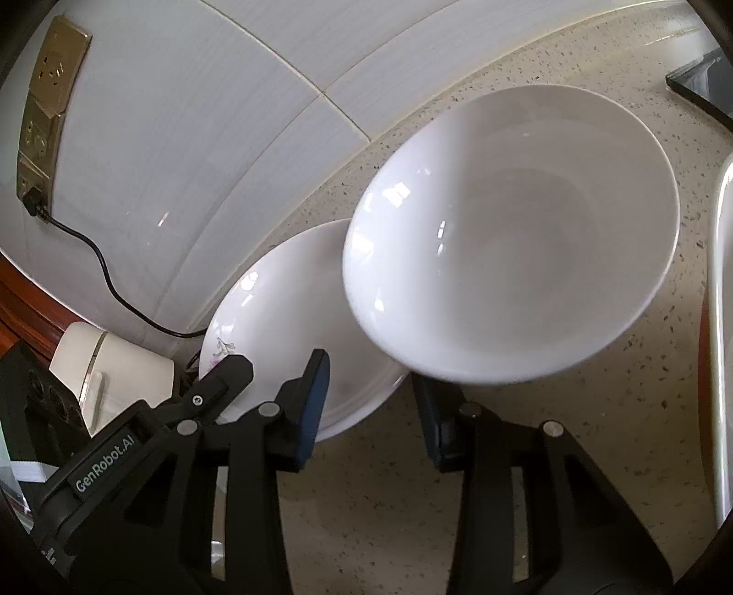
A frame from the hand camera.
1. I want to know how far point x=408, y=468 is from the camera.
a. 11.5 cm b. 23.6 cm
a
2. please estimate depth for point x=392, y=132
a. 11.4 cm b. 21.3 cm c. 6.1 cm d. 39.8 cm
b
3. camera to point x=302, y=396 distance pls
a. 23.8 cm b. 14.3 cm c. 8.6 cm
c
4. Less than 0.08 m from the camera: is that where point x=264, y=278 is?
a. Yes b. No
b
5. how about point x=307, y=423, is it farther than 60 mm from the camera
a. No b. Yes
b
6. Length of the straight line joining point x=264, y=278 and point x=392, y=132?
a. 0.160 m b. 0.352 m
a
